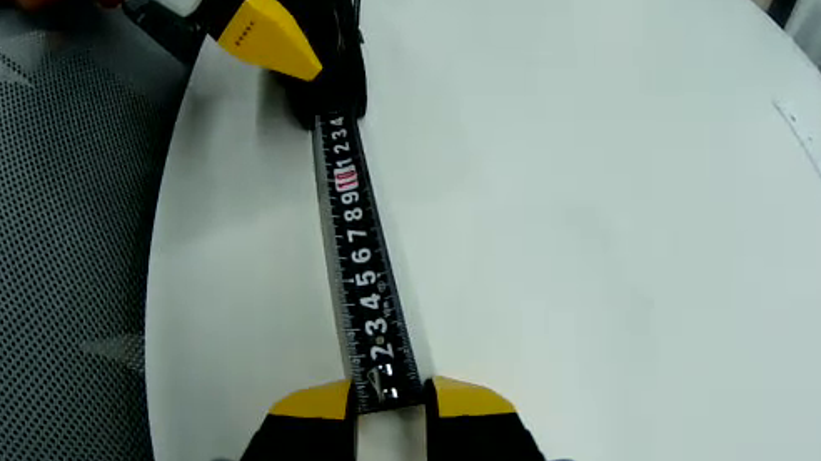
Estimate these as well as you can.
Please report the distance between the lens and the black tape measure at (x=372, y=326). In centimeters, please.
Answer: 12
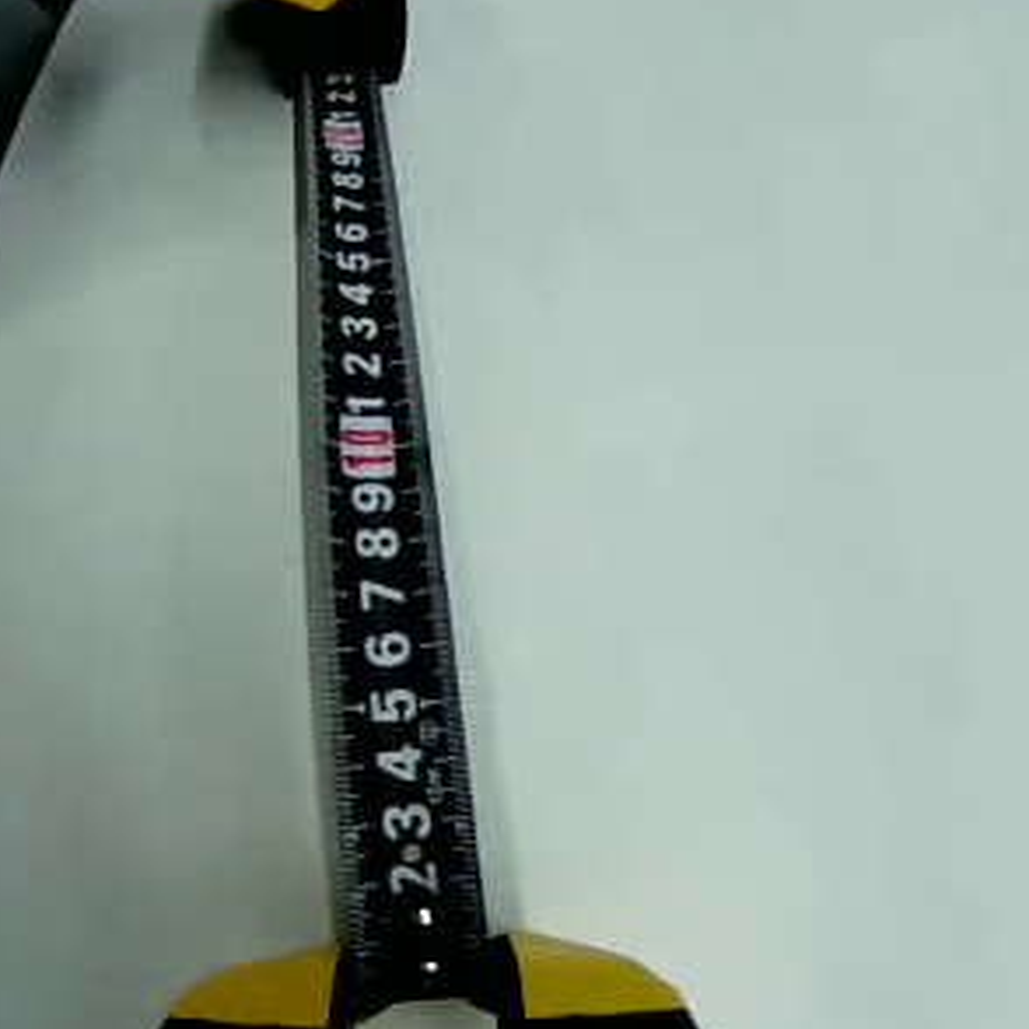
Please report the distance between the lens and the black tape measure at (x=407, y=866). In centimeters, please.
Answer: 11
